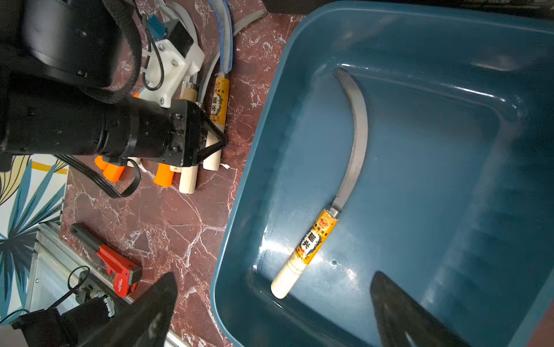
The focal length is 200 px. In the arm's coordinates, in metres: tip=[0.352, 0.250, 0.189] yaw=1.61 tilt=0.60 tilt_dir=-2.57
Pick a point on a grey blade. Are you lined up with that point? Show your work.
Grey blade: pixel (353, 92)
Spot straight below the gripper: (314, 220)
Gap right in the image ≈ 0.046 m
Gap up in the image ≈ 0.143 m
Image right, in the arm's axes = (cos(yaw), sin(yaw)) = (cos(1.61), sin(1.61)) = (-0.039, 0.999)
Image up, in the arm's axes = (-sin(yaw), cos(yaw)) = (-0.999, -0.039)
Move = gap right × image right + gap up × image up = 0.046 × (-0.039, 0.999) + 0.143 × (-0.999, -0.039) = (-0.145, 0.040) m
Target = tip + move = (0.352, 0.250) + (-0.145, 0.040) = (0.207, 0.290) m
Length of the move = √((-0.145)² + 0.040²) = 0.150 m
Lined up (within 0.02 m)? 0.150 ≥ 0.02, so no
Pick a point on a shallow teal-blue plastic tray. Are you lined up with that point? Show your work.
Shallow teal-blue plastic tray: pixel (447, 217)
Spot straight below the gripper: (314, 220)
Gap right in the image ≈ 0.138 m
Gap up in the image ≈ 0.010 m
Image right, in the arm's axes = (cos(yaw), sin(yaw)) = (cos(1.61), sin(1.61)) = (-0.039, 0.999)
Image up, in the arm's axes = (-sin(yaw), cos(yaw)) = (-0.999, -0.039)
Move = gap right × image right + gap up × image up = 0.138 × (-0.039, 0.999) + 0.010 × (-0.999, -0.039) = (-0.015, 0.137) m
Target = tip + move = (0.352, 0.250) + (-0.015, 0.137) = (0.337, 0.387) m
Length of the move = √((-0.015)² + 0.137²) = 0.138 m
Lined up (within 0.02 m)? 0.138 ≥ 0.02, so no
